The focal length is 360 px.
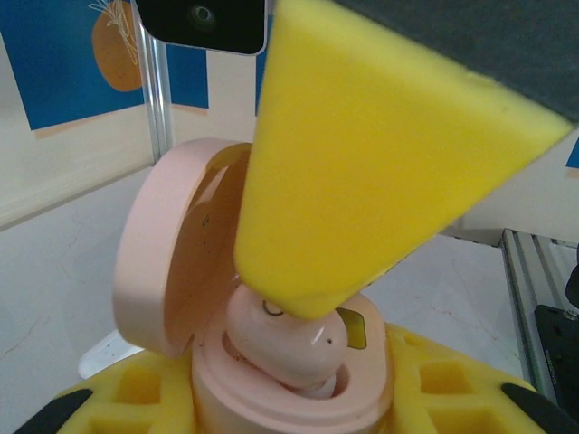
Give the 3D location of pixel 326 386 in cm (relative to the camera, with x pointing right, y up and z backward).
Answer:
(0.6, -2.9, -6.1)

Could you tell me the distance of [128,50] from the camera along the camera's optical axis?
27.63 inches

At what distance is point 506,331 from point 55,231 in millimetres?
630

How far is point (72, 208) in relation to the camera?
60.3 centimetres

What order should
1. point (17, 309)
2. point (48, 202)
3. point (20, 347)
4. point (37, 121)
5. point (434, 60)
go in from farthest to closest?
point (48, 202), point (37, 121), point (17, 309), point (20, 347), point (434, 60)

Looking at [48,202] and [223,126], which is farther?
[223,126]

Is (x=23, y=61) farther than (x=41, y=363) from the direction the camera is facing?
Yes

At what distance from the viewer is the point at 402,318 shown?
1.359 feet

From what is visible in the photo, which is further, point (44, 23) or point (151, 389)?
point (44, 23)

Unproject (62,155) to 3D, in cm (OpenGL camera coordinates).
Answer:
(-40.0, 10.8, -62.1)

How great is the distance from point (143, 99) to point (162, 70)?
0.240 feet

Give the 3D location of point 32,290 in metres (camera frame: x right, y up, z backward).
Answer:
(-0.310, -0.089, -0.423)

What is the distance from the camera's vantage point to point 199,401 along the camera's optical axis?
0.192 feet

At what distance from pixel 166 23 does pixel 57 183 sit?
0.63 m

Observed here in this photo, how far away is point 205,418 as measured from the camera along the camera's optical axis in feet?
0.19

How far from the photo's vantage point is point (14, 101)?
1.747ft

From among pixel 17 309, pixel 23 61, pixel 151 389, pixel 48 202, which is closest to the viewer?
pixel 151 389

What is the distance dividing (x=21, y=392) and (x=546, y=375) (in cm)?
49.4

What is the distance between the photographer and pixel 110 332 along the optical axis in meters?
0.38

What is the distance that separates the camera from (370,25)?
36mm

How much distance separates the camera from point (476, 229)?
2.114ft

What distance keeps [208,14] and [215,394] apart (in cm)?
10.7

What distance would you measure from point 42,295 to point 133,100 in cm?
47.0
